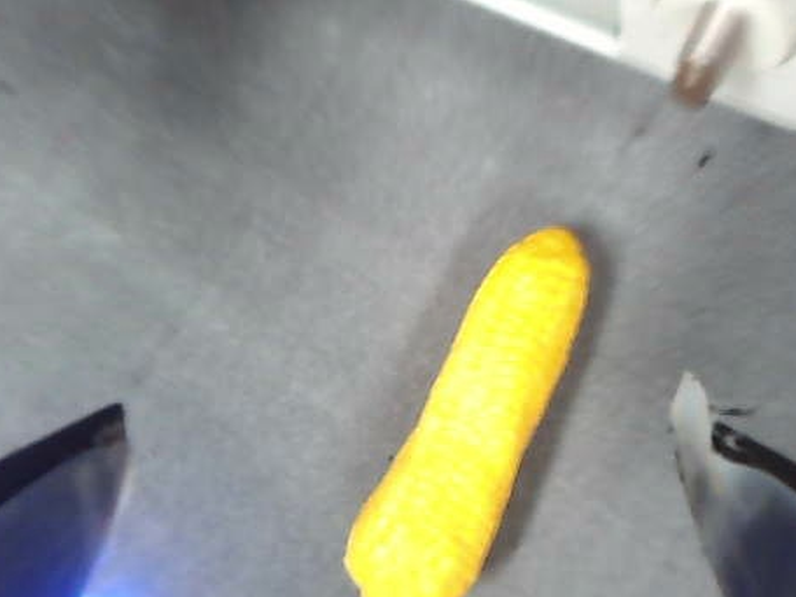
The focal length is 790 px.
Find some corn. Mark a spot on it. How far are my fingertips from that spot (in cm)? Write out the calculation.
Where the fingertips would meet: at (410, 426), depth ≈ 13.4 cm
Corn: at (422, 534), depth ≈ 23.9 cm
Forward = object depth - fingertip depth = 23.9 - 13.4 = 10.5 cm
Right of the fingertips ≈ 0.4 cm
Down from the fingertips ≈ 5.3 cm
Straight-line distance = √(forward² + right² + down²) = √(10.5² + 0.4² + 5.3²) = 11.8 cm
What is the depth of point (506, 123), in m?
0.29
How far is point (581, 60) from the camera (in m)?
0.29
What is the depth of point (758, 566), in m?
0.09
